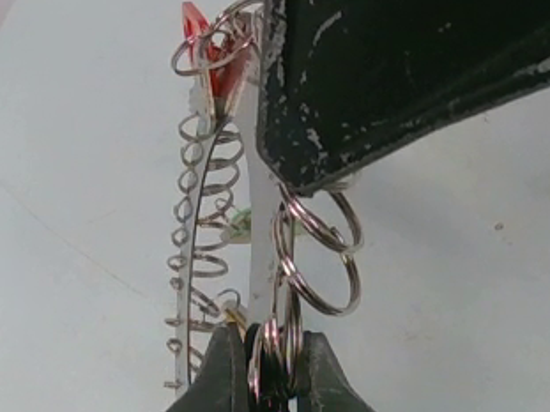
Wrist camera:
Q1. Nearer to camera: point 487,30, or point 57,2?
A1. Point 487,30.

Q2. Looking at this photo, what's the depth of point 39,328? [m]
A2. 0.480 m.

Q3. What is the direct line distance between point 91,322 and point 338,76? [m]
A3. 0.395 m.

Q4. How far is point 39,328 to point 68,395? [m]
A4. 0.056 m.

Q5. From the camera's point of view, is point 501,407 more than 0.1 m away?
A5. Yes.

Q6. Give me the range from the camera to point 68,395. [m]
A6. 0.451 m.

Q7. Point 338,76 or point 91,322: which one is farther away from the camera?
A7. Point 91,322.

